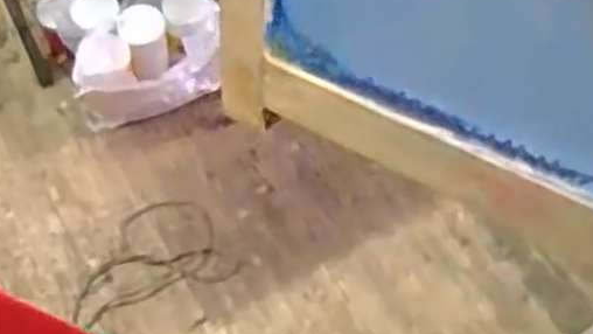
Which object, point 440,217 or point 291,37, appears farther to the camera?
point 440,217

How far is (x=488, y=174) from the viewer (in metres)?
0.47

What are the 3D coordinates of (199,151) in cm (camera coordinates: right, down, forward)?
(-20.7, -3.3, 173.5)

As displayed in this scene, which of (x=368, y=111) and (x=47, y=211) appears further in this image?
(x=47, y=211)

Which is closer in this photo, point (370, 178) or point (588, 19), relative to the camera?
point (588, 19)

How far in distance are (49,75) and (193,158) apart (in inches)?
15.23

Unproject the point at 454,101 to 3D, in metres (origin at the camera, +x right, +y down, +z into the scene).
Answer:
(0.086, -0.036, 0.456)

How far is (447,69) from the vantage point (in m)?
0.45

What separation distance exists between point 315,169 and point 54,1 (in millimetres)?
650

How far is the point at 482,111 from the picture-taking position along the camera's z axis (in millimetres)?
449

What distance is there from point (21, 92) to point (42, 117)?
0.07m

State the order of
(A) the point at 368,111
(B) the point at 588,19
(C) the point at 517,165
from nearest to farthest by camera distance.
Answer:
(B) the point at 588,19 < (C) the point at 517,165 < (A) the point at 368,111

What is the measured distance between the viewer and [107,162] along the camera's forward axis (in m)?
1.64

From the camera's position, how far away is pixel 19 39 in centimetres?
176.9

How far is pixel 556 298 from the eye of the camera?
1.59 metres

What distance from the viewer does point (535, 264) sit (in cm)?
163.1

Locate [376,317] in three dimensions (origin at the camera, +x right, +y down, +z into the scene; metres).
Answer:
(0.149, 0.281, 1.553)

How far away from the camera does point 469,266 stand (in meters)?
1.62

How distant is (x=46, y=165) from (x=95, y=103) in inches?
6.65

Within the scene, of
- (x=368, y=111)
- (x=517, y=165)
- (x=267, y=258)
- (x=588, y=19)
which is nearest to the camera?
(x=588, y=19)

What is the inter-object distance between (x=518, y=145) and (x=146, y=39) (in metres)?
1.26

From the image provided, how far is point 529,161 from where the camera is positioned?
446mm

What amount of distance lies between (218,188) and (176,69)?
25.5 centimetres
